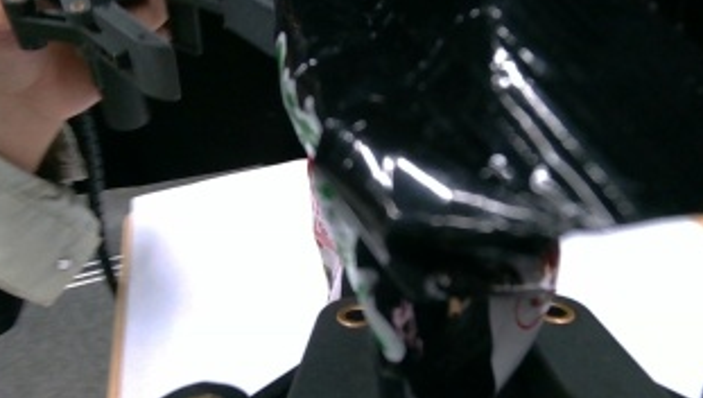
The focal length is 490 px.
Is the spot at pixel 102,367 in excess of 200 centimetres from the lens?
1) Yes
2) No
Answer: 2
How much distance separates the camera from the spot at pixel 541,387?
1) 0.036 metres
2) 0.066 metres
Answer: 2
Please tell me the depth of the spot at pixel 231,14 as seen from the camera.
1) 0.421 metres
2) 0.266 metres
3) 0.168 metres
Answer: 2
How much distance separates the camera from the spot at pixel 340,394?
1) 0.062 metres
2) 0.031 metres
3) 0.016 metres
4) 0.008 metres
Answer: 1
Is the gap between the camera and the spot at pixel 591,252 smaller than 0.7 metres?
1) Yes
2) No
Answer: 1
